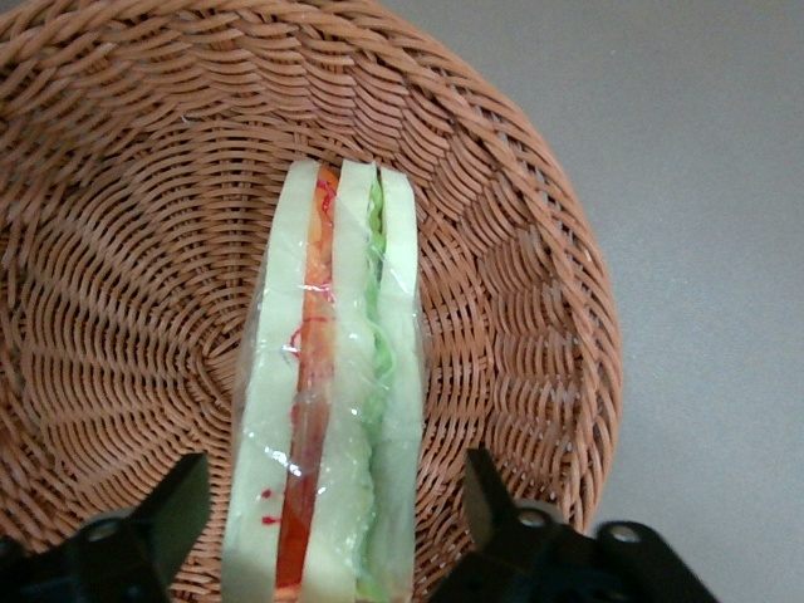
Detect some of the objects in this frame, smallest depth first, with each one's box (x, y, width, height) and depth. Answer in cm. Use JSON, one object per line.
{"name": "wrapped sandwich", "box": [221, 161, 202, 442], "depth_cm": 12.4}
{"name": "brown wicker basket", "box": [0, 0, 621, 602], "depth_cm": 20.3}

